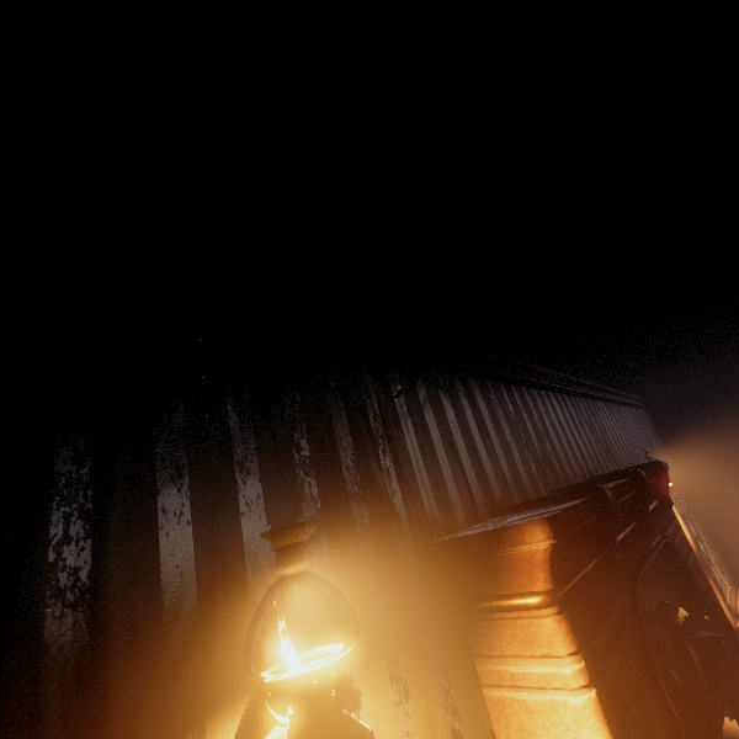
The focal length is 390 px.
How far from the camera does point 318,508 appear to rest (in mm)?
1359

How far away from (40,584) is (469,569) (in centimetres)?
136

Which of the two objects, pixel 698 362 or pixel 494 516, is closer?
pixel 494 516

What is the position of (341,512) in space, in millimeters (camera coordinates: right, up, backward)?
(-98, -524, -1421)

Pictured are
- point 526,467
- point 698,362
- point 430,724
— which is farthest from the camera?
point 698,362

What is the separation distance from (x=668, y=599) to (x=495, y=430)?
2.39 meters

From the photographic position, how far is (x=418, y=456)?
1888 millimetres

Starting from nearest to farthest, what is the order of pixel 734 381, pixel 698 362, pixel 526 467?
pixel 526 467
pixel 698 362
pixel 734 381

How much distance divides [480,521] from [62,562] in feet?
5.72

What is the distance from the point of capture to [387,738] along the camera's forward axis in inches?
46.5

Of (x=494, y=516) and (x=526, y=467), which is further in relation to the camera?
(x=526, y=467)

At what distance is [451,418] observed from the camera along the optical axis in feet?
7.43

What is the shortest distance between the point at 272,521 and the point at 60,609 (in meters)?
0.53

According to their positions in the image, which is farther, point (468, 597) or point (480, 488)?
point (480, 488)

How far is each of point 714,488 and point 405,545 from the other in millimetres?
8202

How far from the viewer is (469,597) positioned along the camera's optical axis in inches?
62.9

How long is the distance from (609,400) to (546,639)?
4.82m

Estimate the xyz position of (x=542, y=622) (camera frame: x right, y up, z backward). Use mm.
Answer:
(620, -913, -1416)

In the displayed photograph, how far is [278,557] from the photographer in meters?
1.18

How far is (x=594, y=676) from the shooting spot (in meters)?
1.38

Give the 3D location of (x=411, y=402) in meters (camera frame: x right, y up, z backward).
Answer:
(0.22, -0.18, -2.05)

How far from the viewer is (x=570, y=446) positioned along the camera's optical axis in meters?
3.56

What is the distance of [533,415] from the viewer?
3.23 m
